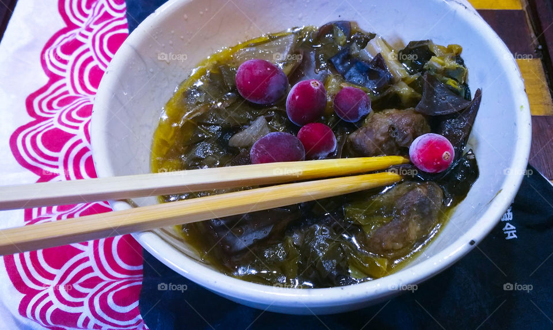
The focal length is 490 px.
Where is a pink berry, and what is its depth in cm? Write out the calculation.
Pixel: (277, 148)
Opposite edges: (249, 151), (303, 147)
Apparent size = √((303 − 249)² + (151 − 147)²) = 54 px
Real size ≈ 1.7 cm
Depth = focal length × real size ÷ apparent size = 490 × 1.7 ÷ 54 = 15.4 cm
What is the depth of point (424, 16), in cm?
19.4
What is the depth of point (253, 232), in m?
0.159
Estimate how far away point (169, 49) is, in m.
0.192
